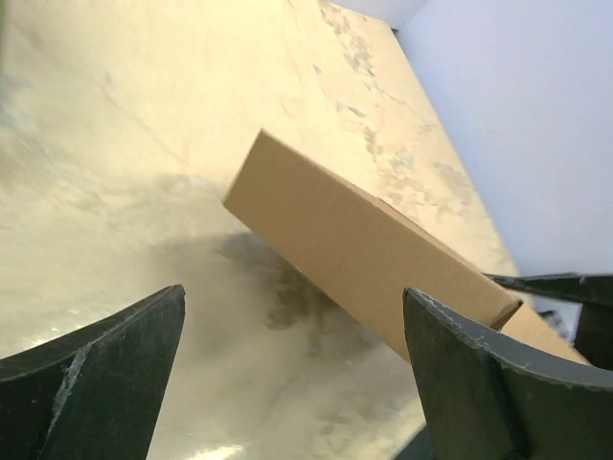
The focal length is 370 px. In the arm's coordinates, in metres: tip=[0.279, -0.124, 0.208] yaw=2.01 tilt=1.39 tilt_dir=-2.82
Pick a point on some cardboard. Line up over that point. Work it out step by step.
Cardboard: at (358, 249)
Spot straight below the gripper: (155, 367)
Offset right in the picture ≈ 0.068 m
Offset up in the picture ≈ 0.053 m
Picture right, in the arm's axes = (cos(yaw), sin(yaw)) = (cos(2.01), sin(2.01)) = (-0.425, 0.905)
Picture up, in the arm's axes = (-sin(yaw), cos(yaw)) = (-0.905, -0.425)
Move = offset right × picture right + offset up × picture up = 0.068 × (-0.425, 0.905) + 0.053 × (-0.905, -0.425) = (-0.077, 0.039) m
New position = tip + move = (0.279, -0.124) + (-0.077, 0.039) = (0.202, -0.085) m
Distance to move = √((-0.077)² + 0.039²) = 0.086 m
Lined up to begin with (within 0.02 m)? 0.086 ≥ 0.02, so no
